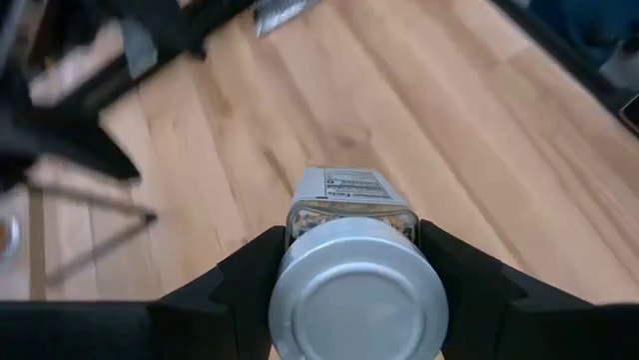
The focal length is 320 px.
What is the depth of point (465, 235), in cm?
29.1
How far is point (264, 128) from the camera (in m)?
0.405
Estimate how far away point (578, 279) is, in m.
0.254
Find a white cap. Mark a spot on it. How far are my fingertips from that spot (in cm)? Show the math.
Where the fingertips would meet: at (352, 239), depth: about 11.0 cm
White cap: at (360, 305), depth: about 7.3 cm
Ahead = object depth - fingertip depth = 7.3 - 11.0 = -3.7 cm
Right of the fingertips: about -0.1 cm
Down from the fingertips: about 0.9 cm
Total distance = sqrt(ahead^2 + right^2 + down^2) = sqrt((-3.7)^2 + (-0.1)^2 + 0.9^2) = 3.8 cm
